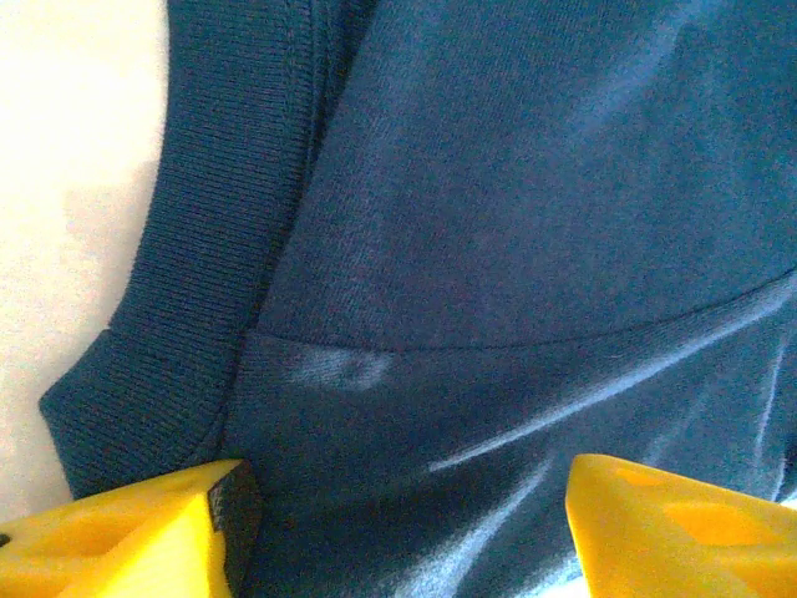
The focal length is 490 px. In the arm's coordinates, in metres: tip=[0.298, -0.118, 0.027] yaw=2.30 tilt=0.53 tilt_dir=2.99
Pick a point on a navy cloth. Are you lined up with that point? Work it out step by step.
Navy cloth: pixel (466, 246)
Where the gripper would land: (397, 470)
Error right in the image: about 0.018 m
Error up in the image: about 0.044 m
Image right, in the arm's axes = (cos(yaw), sin(yaw)) = (cos(2.30), sin(2.30)) = (-0.666, 0.746)
Image up, in the arm's axes = (-sin(yaw), cos(yaw)) = (-0.746, -0.666)
Move = error right * image right + error up * image up = 0.018 * (-0.666, 0.746) + 0.044 * (-0.746, -0.666) = (-0.045, -0.016) m
Target = tip + move = (0.298, -0.118) + (-0.045, -0.016) = (0.253, -0.134) m
Length of the move = sqrt((-0.045)^2 + (-0.016)^2) = 0.048 m
Lined up (within 0.02 m)? 0.048 >= 0.02, so no
